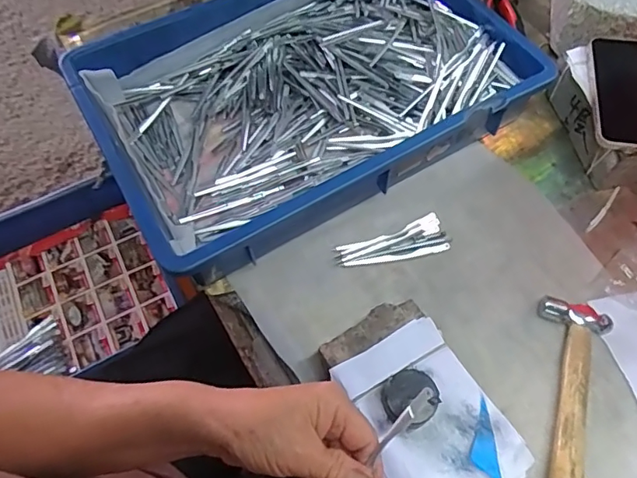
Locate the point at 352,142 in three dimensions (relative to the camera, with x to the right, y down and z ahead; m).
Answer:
(0.037, -0.102, 0.532)

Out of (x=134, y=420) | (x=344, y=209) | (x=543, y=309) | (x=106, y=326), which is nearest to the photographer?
(x=134, y=420)

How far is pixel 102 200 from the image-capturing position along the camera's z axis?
77.8 centimetres

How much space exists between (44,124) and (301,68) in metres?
0.83

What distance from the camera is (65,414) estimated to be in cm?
32.0

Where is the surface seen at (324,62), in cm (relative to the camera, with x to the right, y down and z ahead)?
(0.8, -19.3, 55.2)

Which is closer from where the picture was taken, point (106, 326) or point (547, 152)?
point (547, 152)

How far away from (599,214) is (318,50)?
1.131 ft

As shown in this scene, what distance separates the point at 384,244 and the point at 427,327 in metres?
0.10

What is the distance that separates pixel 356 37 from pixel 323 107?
87 millimetres

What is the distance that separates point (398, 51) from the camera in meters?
0.54

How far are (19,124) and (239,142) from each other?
85.2 centimetres

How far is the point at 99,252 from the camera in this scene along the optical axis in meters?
0.77

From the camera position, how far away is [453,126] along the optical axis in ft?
1.54

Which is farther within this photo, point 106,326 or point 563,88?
point 106,326

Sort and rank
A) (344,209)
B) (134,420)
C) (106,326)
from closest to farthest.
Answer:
(134,420) < (344,209) < (106,326)

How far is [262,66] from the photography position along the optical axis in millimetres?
561

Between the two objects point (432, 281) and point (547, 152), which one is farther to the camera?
point (547, 152)

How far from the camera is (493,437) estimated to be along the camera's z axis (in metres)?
0.37

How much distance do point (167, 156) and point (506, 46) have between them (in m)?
0.37

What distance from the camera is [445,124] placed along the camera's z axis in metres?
0.46

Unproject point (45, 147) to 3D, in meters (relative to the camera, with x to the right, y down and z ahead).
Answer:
(-0.579, -0.198, 1.139)

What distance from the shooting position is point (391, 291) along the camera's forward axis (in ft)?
1.53
